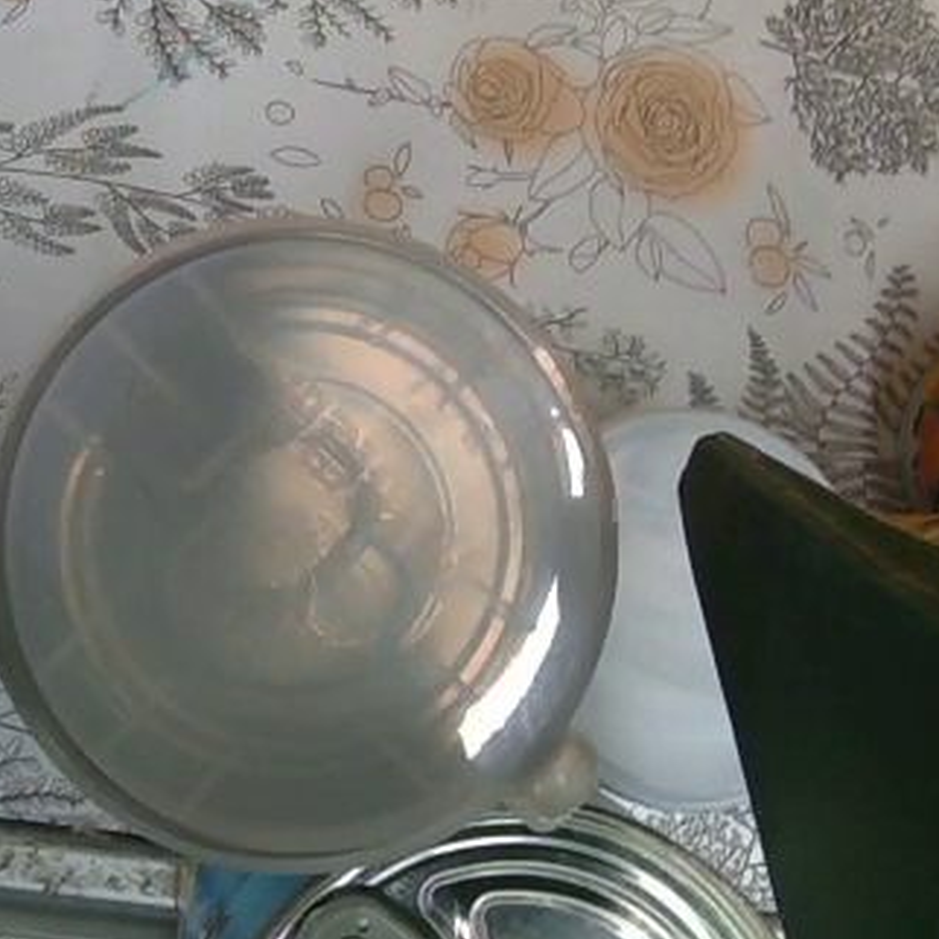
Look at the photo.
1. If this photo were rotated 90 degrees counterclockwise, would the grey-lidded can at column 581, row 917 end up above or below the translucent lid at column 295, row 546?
above
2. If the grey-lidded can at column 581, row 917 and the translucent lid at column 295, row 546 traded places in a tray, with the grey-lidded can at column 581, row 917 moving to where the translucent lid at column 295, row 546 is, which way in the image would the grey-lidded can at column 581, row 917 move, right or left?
left
